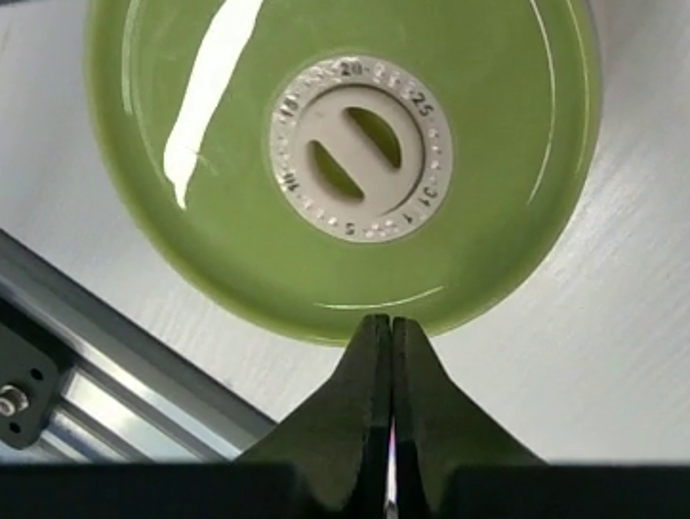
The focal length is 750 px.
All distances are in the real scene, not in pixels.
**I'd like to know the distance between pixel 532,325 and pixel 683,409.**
around 0.057 m

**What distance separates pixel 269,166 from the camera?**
around 0.174 m

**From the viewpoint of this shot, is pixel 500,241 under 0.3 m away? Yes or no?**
yes

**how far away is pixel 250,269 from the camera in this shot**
around 0.182 m

